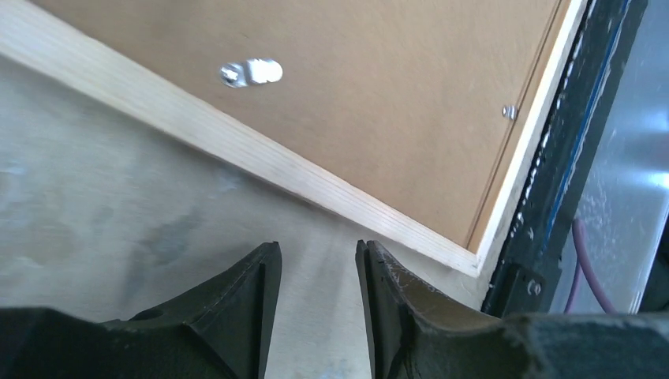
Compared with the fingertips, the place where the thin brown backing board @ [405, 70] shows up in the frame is higher.
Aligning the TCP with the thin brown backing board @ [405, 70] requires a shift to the right.
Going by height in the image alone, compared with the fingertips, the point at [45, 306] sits lower.
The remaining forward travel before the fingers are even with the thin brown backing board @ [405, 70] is 9.1cm.
